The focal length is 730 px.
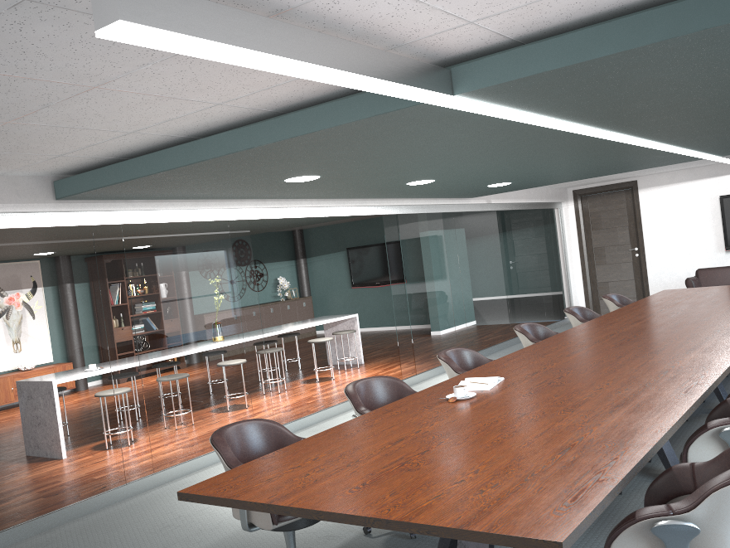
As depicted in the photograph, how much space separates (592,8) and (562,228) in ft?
32.1

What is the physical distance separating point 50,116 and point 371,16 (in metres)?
1.59

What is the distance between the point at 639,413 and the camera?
281 centimetres

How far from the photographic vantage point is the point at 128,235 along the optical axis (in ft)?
17.1

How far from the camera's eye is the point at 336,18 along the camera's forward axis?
236 centimetres

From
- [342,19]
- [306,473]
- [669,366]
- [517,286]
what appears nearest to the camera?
[342,19]

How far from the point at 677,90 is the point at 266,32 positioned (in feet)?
7.38

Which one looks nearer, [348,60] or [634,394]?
[348,60]

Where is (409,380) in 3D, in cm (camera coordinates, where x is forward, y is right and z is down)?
(796, 49, 115)

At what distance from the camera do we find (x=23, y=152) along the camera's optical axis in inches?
152

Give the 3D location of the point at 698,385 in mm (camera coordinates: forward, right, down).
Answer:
(3149, 1435, 481)

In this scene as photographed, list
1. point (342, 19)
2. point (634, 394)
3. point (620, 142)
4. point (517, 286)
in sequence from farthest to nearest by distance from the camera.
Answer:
1. point (517, 286)
2. point (620, 142)
3. point (634, 394)
4. point (342, 19)

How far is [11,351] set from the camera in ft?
14.7

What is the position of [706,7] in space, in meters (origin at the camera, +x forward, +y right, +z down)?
(2.42, 1.12, -0.87)

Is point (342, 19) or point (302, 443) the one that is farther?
point (302, 443)

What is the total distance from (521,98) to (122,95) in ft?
5.50

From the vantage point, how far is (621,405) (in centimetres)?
296

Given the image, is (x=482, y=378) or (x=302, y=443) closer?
(x=302, y=443)

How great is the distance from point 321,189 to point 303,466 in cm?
362

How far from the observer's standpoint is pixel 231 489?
2.46 meters

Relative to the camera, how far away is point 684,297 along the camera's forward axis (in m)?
6.92

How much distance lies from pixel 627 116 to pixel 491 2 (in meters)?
2.01

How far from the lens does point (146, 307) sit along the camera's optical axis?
5.29 meters
